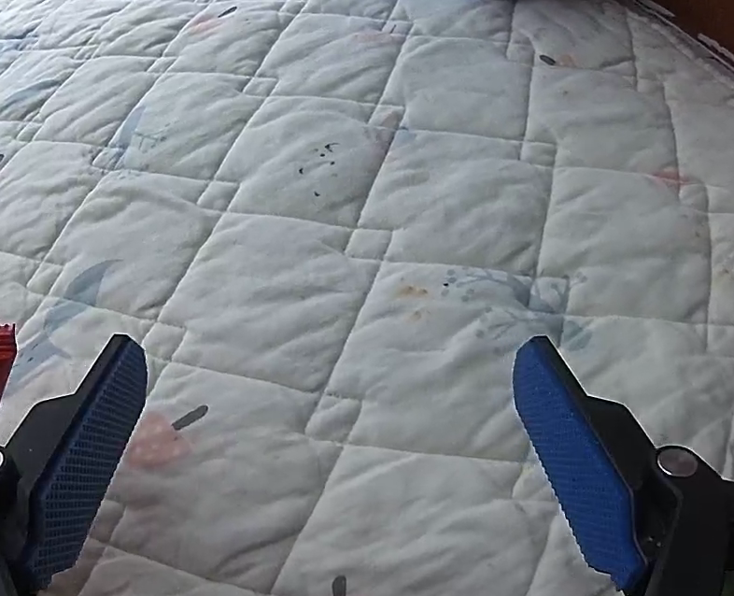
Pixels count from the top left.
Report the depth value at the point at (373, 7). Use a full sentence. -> The point at (373, 7) is at a depth of 33.1 cm.
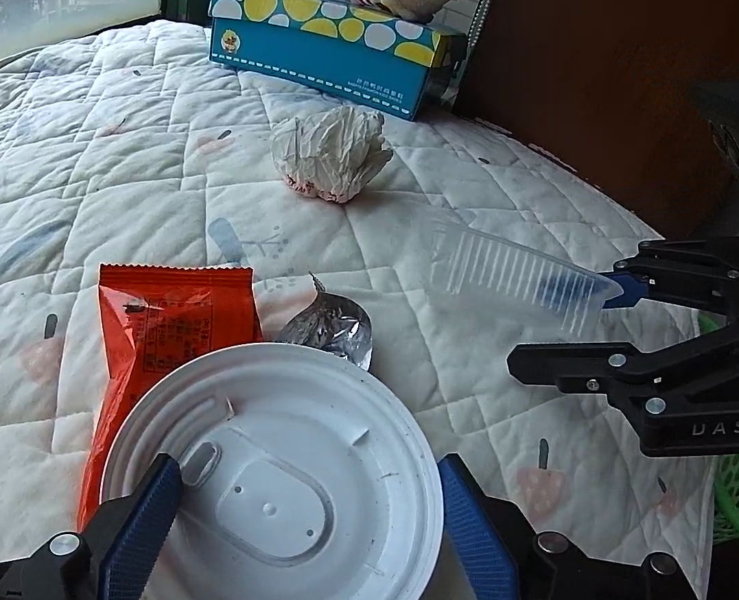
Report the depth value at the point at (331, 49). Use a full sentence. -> The point at (331, 49) is at a depth of 32.5 cm.
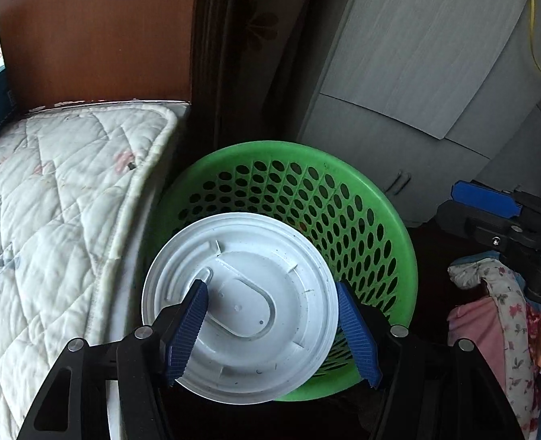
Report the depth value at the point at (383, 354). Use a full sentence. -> The point at (383, 354) is at a depth of 6.8 cm.
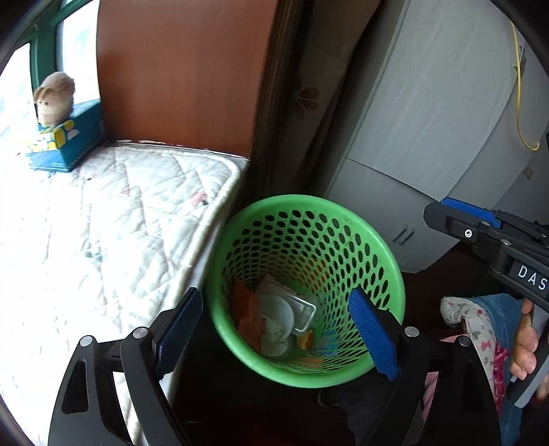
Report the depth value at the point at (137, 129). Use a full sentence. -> The point at (137, 129) is at a depth of 27.5 cm.
